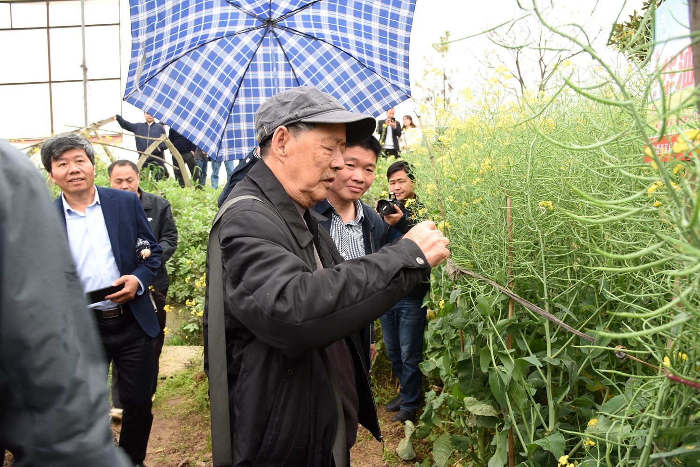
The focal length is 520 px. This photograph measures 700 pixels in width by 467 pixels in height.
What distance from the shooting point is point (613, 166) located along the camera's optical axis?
79 cm

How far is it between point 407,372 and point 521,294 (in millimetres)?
1846

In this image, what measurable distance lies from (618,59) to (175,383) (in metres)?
4.03

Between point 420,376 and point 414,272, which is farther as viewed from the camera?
point 420,376

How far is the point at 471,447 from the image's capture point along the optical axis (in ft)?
7.92

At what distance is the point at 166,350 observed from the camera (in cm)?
500

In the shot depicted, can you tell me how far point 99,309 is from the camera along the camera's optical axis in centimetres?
279

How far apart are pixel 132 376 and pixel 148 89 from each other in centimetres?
176

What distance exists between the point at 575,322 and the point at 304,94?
121 centimetres

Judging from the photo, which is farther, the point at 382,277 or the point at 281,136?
the point at 281,136

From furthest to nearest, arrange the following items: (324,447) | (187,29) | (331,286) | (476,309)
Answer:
(187,29) > (476,309) > (324,447) > (331,286)

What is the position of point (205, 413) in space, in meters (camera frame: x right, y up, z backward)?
(-1.13, -1.40, -4.07)

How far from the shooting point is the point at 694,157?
0.69 m

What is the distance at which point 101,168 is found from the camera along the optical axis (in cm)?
804

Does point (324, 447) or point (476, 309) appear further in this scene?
point (476, 309)

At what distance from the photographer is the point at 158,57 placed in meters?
3.26

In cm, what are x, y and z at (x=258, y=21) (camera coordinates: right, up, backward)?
(-62, 143, -351)

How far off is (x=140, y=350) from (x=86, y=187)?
95 cm

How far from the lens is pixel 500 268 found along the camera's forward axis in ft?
6.19

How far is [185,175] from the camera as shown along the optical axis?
24.9ft

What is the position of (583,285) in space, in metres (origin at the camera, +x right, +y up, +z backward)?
(0.80, -0.18, -1.78)

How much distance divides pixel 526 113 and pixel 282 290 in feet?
4.60

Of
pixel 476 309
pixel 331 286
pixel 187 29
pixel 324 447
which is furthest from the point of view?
pixel 187 29
